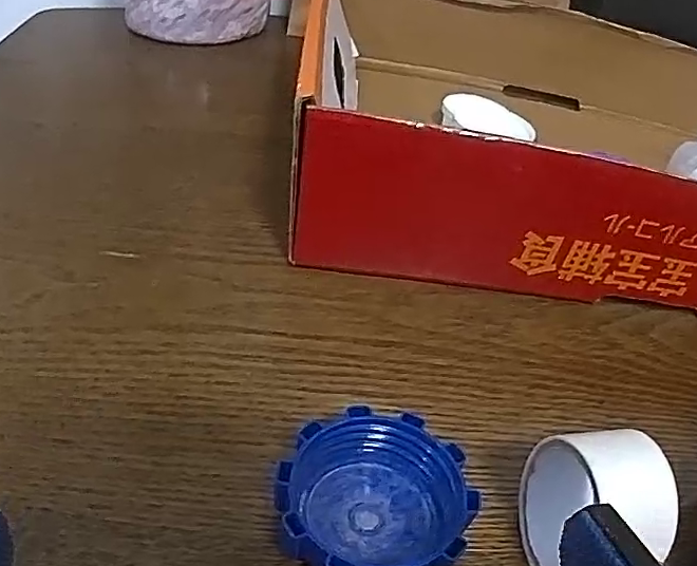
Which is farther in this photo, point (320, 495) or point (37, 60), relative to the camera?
point (37, 60)

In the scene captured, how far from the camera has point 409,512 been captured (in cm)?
17.0

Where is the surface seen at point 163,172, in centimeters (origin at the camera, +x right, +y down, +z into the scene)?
(-8.6, -5.3, 29.4)

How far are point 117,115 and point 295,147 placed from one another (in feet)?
0.541

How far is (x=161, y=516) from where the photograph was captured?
16.5cm

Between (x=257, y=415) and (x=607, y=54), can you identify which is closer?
(x=257, y=415)

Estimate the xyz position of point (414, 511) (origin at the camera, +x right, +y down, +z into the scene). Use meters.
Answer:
(0.019, 0.062, 0.170)

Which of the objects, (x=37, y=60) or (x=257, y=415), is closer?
(x=257, y=415)

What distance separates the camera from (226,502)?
0.565 ft

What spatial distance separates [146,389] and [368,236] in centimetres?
9.8

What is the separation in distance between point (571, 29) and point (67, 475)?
39.8 centimetres

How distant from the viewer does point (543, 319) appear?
253 millimetres

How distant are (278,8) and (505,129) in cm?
27.8

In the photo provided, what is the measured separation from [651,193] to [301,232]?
132mm

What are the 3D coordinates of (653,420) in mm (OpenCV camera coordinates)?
(114, 49, 220)

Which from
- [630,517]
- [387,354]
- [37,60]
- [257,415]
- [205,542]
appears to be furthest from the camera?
[37,60]

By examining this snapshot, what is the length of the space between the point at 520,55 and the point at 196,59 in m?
0.216

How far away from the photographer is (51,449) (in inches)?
6.87

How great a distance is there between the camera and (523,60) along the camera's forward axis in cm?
41.6

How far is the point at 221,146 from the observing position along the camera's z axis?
1.049 feet

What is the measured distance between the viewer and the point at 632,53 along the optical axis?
40.6cm

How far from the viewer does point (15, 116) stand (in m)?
0.324

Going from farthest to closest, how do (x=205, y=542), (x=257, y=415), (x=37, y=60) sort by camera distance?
(x=37, y=60)
(x=257, y=415)
(x=205, y=542)
